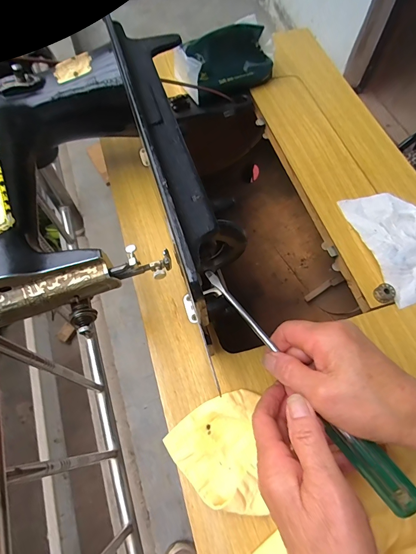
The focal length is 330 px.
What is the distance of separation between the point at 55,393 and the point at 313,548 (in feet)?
2.42

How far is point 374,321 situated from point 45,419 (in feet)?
2.38

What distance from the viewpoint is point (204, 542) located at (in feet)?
0.92

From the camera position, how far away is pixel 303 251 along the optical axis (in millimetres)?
597

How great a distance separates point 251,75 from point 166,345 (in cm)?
45.7

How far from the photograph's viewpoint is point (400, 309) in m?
0.38

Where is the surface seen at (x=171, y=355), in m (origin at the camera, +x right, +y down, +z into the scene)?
(-0.039, 0.085, 0.352)

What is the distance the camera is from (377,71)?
1.42 meters

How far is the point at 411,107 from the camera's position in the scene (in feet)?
4.49

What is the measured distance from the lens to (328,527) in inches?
7.22

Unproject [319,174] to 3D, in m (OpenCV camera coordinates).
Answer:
(0.161, -0.148, 0.470)

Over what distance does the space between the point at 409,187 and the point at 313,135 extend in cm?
15.9

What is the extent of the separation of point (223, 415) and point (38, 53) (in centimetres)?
48.3

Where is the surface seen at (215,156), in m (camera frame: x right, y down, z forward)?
(0.015, -0.240, 0.650)

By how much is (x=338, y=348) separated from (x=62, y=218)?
0.99 m

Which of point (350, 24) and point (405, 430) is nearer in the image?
point (405, 430)

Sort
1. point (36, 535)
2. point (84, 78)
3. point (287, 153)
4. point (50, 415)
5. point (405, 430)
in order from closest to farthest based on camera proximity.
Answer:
point (405, 430)
point (84, 78)
point (287, 153)
point (36, 535)
point (50, 415)

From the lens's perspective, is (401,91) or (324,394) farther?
(401,91)

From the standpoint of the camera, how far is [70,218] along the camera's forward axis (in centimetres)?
105.0

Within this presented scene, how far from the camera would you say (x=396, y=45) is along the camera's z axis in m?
1.31

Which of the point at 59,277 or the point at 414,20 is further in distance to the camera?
the point at 414,20

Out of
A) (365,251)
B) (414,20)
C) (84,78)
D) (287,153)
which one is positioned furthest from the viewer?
(414,20)

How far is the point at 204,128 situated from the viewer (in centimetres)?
62.6
